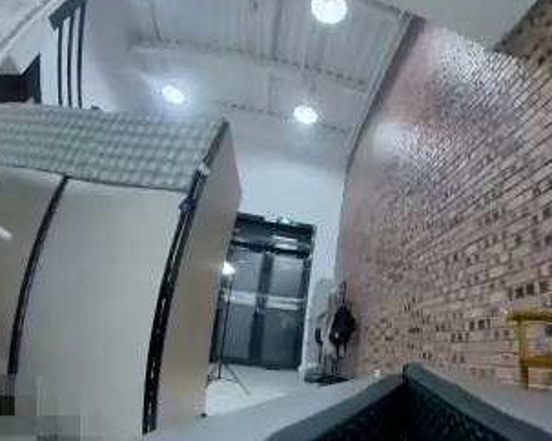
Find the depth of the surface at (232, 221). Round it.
224 cm
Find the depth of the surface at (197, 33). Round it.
540 cm
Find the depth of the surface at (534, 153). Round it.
83 cm
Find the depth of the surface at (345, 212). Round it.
579 cm
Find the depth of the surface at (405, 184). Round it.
247 cm
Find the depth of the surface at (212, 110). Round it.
726 cm
